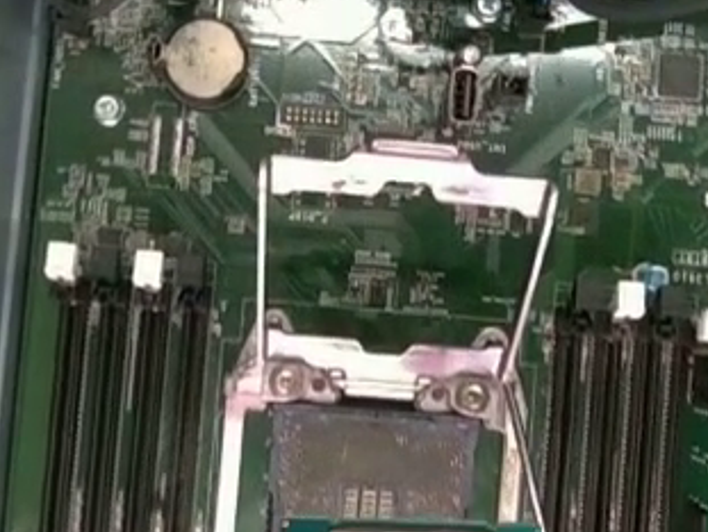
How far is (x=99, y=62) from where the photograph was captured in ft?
0.760

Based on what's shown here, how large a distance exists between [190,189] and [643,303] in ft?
0.380

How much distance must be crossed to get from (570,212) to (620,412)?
0.172ft

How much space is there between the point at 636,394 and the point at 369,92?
0.103 m

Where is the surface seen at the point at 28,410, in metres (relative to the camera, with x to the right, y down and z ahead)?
(-0.081, 0.036, 0.225)

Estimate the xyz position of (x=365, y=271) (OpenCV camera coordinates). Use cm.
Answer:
(0.3, 0.1, 23.1)

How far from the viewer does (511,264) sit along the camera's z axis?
23.2cm

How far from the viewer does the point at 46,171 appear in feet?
0.756

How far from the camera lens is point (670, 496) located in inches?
8.88

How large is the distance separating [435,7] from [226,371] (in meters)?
0.108

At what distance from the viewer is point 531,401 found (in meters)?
0.230

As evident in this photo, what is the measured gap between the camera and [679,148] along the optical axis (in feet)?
0.771

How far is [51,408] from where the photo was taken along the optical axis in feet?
0.727

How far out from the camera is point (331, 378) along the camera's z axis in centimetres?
22.4
